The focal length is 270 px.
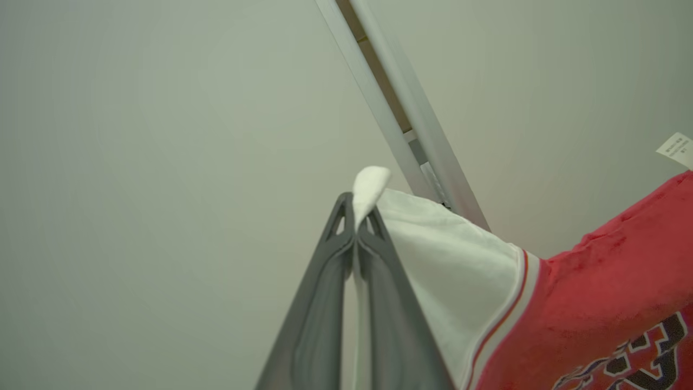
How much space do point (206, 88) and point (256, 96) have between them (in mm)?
69

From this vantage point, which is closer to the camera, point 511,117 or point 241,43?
point 241,43

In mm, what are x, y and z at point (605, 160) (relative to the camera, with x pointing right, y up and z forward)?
(431, 43, 426)

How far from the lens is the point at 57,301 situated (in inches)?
12.90

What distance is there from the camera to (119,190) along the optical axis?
0.345 metres

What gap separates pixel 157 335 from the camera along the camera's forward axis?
0.342 meters

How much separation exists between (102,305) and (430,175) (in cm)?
48.7

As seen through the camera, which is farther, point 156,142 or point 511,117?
point 511,117

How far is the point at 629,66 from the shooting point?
17.57 inches

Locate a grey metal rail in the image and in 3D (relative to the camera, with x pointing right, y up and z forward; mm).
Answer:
(400, 108), at (82, 117, 398)

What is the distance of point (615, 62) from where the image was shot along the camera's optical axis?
44.3 cm

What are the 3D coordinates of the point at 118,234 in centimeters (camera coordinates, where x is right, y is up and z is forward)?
(-30.3, -6.5, 34.3)

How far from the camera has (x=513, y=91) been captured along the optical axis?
0.415 m

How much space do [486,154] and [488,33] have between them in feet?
0.636

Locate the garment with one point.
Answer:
(596, 304)

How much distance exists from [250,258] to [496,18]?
1.724 ft

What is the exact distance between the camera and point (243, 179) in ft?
1.205

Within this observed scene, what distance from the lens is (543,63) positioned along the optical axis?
1.392 ft
